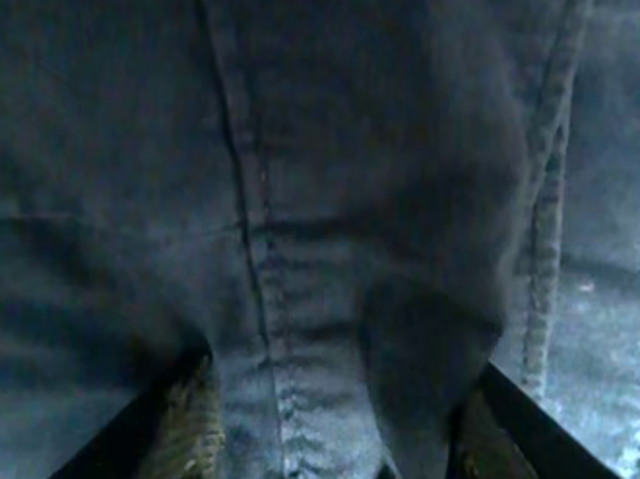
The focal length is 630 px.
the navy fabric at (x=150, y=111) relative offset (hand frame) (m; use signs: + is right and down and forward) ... -0.021, -0.044, 0.000
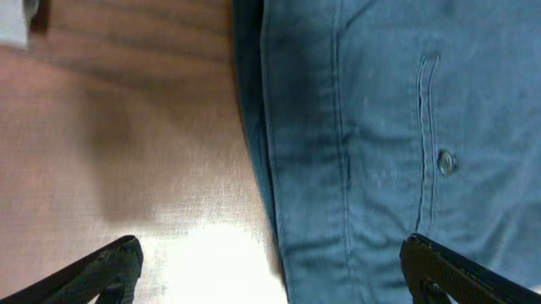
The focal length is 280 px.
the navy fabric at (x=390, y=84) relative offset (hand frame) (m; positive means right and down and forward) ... 0.073, -0.036, 0.100
